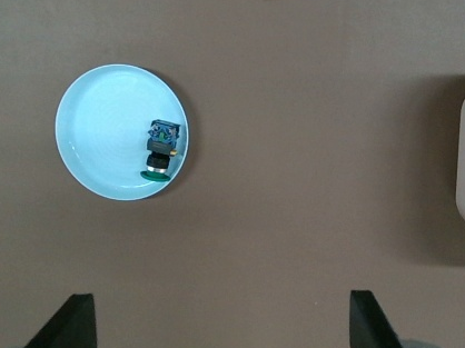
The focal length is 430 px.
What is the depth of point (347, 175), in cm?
57.5
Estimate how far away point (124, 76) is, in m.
0.58
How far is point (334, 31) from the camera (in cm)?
54.9
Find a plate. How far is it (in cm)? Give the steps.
Position in the image: (109, 107)
Opposite edges: (122, 65), (122, 199)
Size in pixels = 199 - 65 = 134 px
True size ≈ 18.4 cm
Distance from the camera = focal length · true size / size in pixels = 430 · 18.4 / 134 = 59.0 cm
